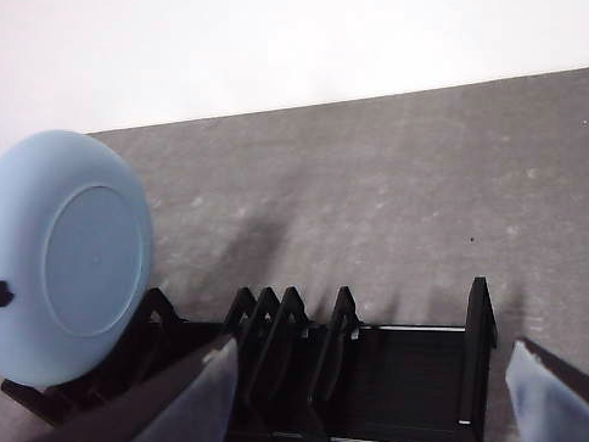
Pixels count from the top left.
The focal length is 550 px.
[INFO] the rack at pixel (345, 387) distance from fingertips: 13.3 inches
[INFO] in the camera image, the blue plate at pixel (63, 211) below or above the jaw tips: above
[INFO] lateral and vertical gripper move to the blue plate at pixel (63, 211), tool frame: left 8.5 inches and down 1.8 inches
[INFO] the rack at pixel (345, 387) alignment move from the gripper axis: left 0.9 inches and down 8.1 inches
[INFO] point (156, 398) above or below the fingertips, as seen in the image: below
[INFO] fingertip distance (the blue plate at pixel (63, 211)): 13.1 inches
